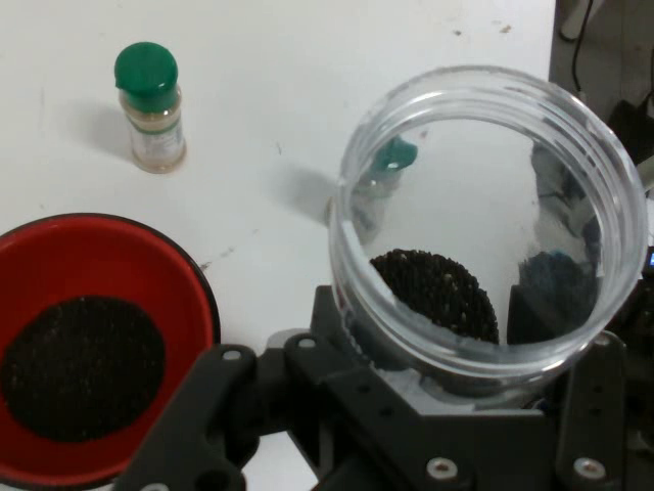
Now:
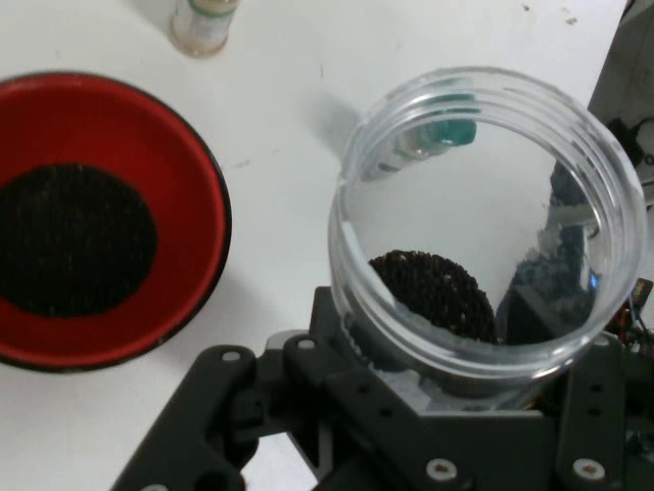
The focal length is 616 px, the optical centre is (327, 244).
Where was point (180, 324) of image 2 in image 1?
hidden
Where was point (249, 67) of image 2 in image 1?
[213, 165]
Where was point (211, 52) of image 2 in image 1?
[175, 163]
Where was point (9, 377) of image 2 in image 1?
out of view
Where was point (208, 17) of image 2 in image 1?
[157, 135]
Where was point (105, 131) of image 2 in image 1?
[92, 260]
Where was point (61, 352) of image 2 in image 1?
[90, 469]
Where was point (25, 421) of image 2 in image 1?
out of view
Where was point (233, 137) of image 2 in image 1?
[213, 231]
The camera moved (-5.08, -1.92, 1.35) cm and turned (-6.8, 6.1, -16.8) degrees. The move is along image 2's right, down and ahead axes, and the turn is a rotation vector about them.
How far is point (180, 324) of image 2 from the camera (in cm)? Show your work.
Match in image 1: hidden, so can't triangulate
Depth ≈ 32.0 cm
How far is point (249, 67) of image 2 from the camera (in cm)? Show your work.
Match in image 1: (213, 165)
Lens distortion: small
Corrected for the turn = (213, 165) rotated by (6.8, -6.1, 16.8) degrees = (181, 46)
Parallax in x = 181 - 249 = -68 px
Pixels from centre = 181 - 327 = -146 px
Depth = (focal length × move right - pixels from centre × move ahead) / parallax = (616 × (-5.08) - (-146) × 1.35) / (-68) = (-3129.28 - (-197.1)) / (-68) = -2932.18 / (-68) = 43.1 cm
